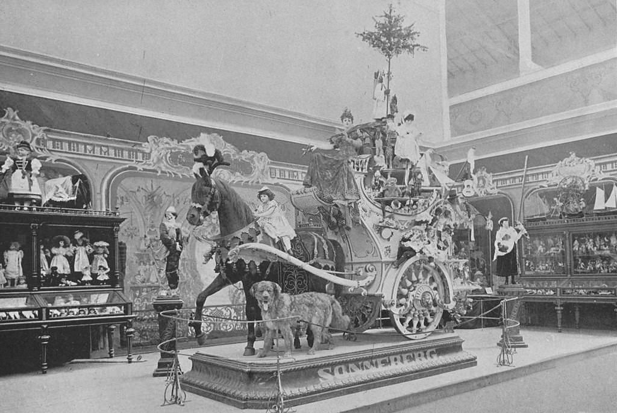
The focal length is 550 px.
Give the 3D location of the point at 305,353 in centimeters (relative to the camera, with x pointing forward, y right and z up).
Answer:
(546, -3, -146)

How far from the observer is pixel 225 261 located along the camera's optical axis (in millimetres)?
5547

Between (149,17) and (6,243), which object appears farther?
(149,17)

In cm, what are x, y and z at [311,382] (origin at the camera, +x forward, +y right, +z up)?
(504, 2, -161)

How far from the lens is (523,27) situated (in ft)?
32.4

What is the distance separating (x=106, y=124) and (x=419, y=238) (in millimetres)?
4831

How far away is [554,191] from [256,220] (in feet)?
25.8

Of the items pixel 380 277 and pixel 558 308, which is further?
pixel 558 308

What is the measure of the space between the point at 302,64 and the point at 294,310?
6092 mm

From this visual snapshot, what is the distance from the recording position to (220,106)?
9477mm

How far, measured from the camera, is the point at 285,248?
5688 millimetres

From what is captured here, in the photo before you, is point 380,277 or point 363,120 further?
point 363,120

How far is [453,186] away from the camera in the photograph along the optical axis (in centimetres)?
771

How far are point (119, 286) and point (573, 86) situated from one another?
8329 mm

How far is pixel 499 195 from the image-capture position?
493 inches

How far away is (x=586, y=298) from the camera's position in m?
9.80

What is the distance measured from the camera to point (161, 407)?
15.8 ft

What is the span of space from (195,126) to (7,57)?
2910 millimetres

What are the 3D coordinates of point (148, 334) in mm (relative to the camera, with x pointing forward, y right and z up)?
(8414, -2437, -1950)

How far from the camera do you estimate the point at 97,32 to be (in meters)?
8.09

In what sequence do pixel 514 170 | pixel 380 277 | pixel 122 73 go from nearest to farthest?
pixel 380 277 → pixel 122 73 → pixel 514 170

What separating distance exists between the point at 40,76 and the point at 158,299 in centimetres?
368

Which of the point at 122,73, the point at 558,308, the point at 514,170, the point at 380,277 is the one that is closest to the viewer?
the point at 380,277
